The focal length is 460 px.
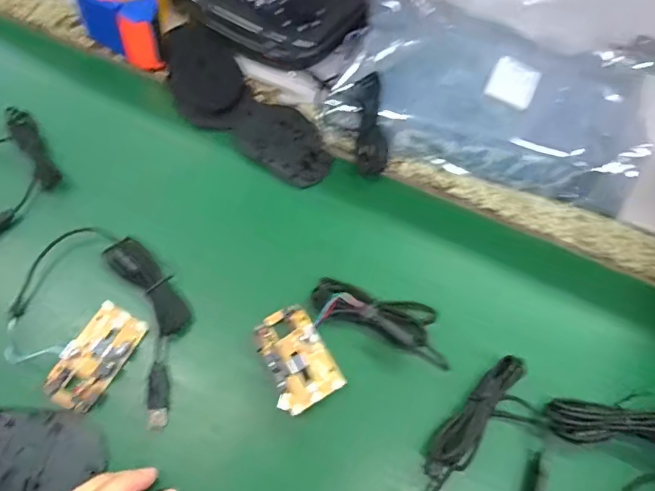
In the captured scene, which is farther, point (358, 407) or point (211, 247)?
point (211, 247)

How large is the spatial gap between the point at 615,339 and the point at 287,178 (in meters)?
0.329

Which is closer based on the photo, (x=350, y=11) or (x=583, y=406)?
(x=583, y=406)

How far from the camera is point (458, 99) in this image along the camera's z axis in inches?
17.93

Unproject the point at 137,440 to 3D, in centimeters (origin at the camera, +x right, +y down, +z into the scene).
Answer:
(-14.5, 14.8, 35.3)

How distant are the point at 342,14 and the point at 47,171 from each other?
351 mm

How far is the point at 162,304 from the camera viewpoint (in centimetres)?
37.9

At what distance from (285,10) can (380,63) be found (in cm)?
12.4

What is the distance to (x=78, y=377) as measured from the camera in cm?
36.2

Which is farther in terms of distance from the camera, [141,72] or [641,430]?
[141,72]

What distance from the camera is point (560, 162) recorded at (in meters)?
0.438

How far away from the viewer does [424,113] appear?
1.481 feet

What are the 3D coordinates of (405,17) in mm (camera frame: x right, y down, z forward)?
(84, -246, 489)

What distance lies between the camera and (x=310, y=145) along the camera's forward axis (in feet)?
1.518

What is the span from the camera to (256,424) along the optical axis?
0.379 m

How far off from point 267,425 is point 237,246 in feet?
1.151

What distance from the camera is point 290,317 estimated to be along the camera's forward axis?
38.2 cm

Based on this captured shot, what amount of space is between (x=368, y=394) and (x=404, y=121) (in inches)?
10.08

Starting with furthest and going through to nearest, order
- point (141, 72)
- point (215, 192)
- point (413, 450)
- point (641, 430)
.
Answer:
1. point (215, 192)
2. point (141, 72)
3. point (413, 450)
4. point (641, 430)

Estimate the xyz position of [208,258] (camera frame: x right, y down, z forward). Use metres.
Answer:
(-0.180, 0.019, 0.690)

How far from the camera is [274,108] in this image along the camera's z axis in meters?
0.478

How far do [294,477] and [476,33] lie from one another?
1.512 ft

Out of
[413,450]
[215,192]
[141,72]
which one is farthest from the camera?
[215,192]
